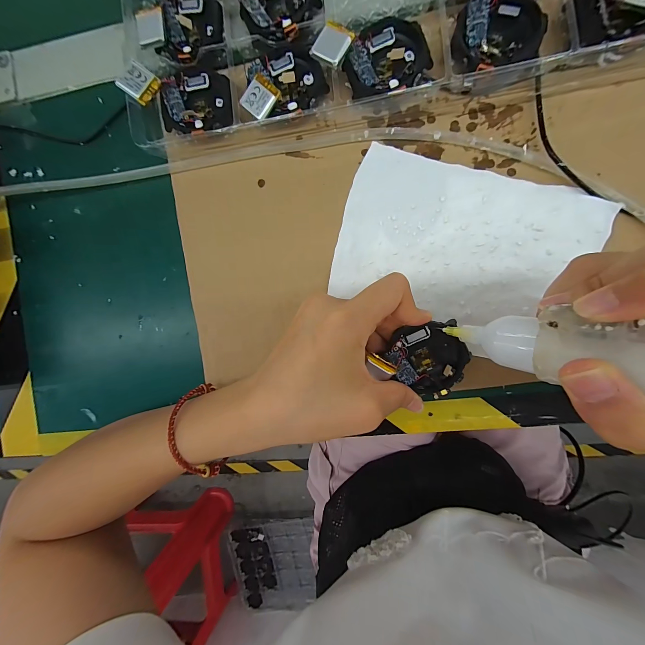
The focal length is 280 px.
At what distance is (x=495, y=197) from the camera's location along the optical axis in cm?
18.8

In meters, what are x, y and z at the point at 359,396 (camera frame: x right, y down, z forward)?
(0.020, 0.039, 0.145)

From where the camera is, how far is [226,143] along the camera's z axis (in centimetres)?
20.9

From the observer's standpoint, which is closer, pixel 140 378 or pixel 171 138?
pixel 171 138

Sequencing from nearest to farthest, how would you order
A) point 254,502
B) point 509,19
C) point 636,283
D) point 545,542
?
point 636,283 → point 509,19 → point 545,542 → point 254,502

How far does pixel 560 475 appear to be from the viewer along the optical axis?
1.179 ft

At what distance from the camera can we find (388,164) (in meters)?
0.197

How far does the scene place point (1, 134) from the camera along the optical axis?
0.241m

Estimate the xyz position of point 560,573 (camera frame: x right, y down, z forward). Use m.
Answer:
(0.152, 0.160, 0.177)

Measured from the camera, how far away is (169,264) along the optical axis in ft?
0.737

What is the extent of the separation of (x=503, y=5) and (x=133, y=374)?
375 millimetres

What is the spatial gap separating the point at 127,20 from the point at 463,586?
0.473 m

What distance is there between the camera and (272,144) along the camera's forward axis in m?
0.208

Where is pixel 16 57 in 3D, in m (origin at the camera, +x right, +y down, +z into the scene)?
(-0.258, -0.224, 0.234)

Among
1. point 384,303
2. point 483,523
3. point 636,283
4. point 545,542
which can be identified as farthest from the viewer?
point 483,523

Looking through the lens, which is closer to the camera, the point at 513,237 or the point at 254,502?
the point at 513,237

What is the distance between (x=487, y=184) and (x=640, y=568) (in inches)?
40.82

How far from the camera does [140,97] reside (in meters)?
0.190

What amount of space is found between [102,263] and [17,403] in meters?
0.149

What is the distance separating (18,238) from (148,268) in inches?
5.23

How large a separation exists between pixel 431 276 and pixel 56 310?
0.315 m

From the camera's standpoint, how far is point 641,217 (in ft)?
0.578

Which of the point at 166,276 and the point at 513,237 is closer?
the point at 513,237
